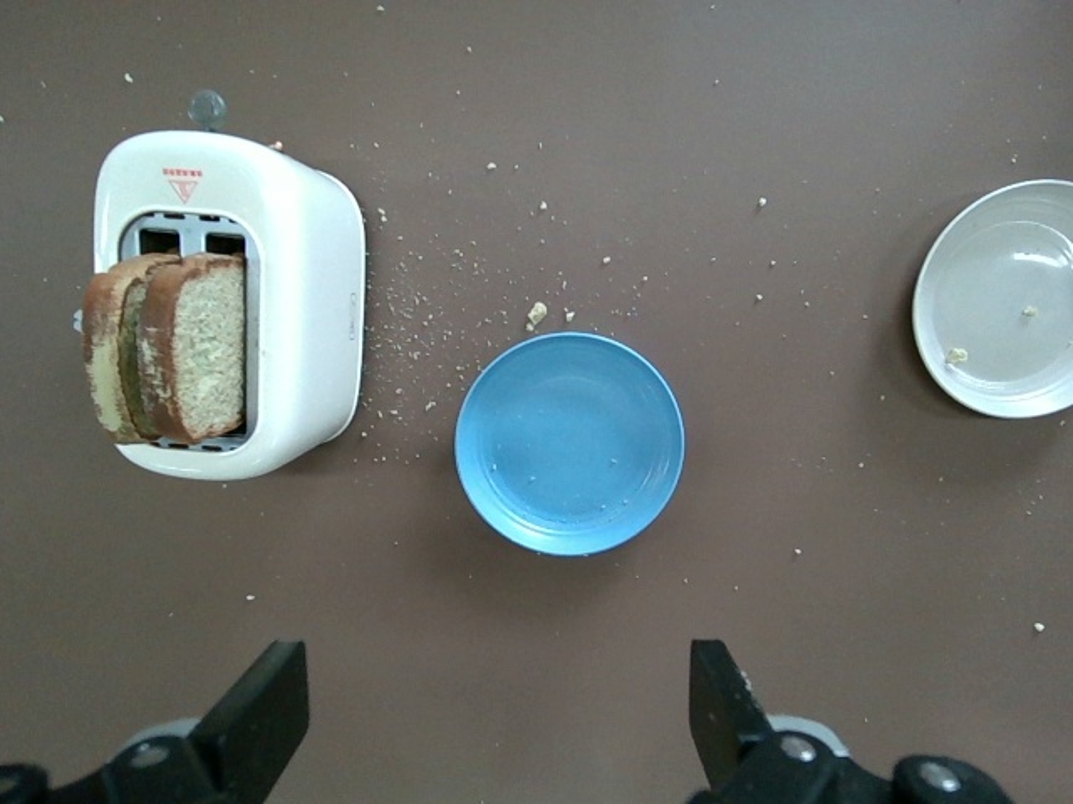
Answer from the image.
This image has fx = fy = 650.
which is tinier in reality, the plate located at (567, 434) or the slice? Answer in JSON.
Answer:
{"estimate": "slice"}
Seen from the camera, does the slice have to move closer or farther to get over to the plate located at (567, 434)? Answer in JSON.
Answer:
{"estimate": "farther"}
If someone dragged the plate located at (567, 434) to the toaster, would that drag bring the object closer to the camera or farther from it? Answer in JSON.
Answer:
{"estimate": "closer"}
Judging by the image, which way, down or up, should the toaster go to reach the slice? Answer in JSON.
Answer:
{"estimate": "down"}
